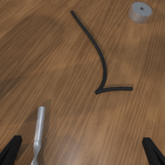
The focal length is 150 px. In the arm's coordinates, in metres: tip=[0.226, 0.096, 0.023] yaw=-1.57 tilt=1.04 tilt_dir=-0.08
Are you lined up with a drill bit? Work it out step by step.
Drill bit: at (38, 134)
Where the gripper would land, going straight down: (68, 150)
Offset right in the image ≈ -0.038 m
Offset up in the image ≈ 0.017 m
Image right, in the arm's axes = (cos(yaw), sin(yaw)) = (cos(-1.57), sin(-1.57)) = (0.001, -1.000)
Image up, in the arm's axes = (-sin(yaw), cos(yaw)) = (1.000, 0.001)
Move = offset right × image right + offset up × image up = -0.038 × (0.001, -1.000) + 0.017 × (1.000, 0.001) = (0.017, 0.038) m
Goal = tip + move = (0.226, 0.096) + (0.017, 0.038) = (0.243, 0.134) m
Distance to move = √(0.017² + 0.038²) = 0.042 m
Lined up (within 0.02 m)? 0.042 ≥ 0.02, so no
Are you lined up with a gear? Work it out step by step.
Gear: at (140, 12)
Where the gripper would land, going straight down: (68, 150)
Offset right in the image ≈ 0.129 m
Offset up in the image ≈ 0.260 m
Image right, in the arm's axes = (cos(yaw), sin(yaw)) = (cos(-1.57), sin(-1.57)) = (0.001, -1.000)
Image up, in the arm's axes = (-sin(yaw), cos(yaw)) = (1.000, 0.001)
Move = offset right × image right + offset up × image up = 0.129 × (0.001, -1.000) + 0.260 × (1.000, 0.001) = (0.260, -0.129) m
Goal = tip + move = (0.226, 0.096) + (0.260, -0.129) = (0.486, -0.033) m
Distance to move = √(0.260² + (-0.129)²) = 0.290 m
Lined up (within 0.02 m)? 0.290 ≥ 0.02, so no
